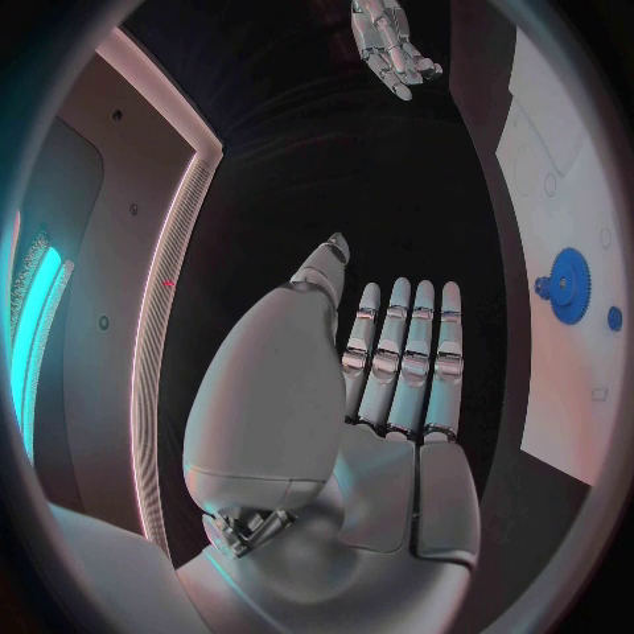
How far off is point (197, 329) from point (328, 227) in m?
0.930

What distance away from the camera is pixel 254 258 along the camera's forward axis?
0.872 m

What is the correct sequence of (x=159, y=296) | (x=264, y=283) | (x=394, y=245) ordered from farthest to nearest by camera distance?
(x=159, y=296)
(x=264, y=283)
(x=394, y=245)

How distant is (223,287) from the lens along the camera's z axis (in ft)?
3.068

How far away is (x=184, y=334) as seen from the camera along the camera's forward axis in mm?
1043

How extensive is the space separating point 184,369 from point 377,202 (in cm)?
136.3

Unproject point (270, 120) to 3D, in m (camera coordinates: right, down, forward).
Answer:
(-0.399, -1.257, 1.079)

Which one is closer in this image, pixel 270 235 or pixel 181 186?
pixel 270 235

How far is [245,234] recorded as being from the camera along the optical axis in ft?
3.086

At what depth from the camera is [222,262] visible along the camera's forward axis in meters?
0.983

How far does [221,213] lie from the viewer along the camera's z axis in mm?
1109

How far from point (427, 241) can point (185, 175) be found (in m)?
1.882

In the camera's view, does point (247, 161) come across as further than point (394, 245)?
Yes

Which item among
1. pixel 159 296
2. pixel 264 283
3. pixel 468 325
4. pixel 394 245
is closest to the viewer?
pixel 468 325

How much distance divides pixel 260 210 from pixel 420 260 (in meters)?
0.846

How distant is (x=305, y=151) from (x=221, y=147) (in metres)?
1.226

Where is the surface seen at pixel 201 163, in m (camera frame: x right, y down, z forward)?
(-1.131, -1.175, 1.253)

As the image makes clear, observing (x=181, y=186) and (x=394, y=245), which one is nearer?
(x=394, y=245)

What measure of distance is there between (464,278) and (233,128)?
2.005 m

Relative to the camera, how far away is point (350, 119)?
0.797 m

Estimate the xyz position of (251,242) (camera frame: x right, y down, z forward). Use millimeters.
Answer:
(-371, -324, 904)

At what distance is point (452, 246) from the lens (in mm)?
516

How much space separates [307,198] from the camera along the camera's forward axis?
80.4 cm
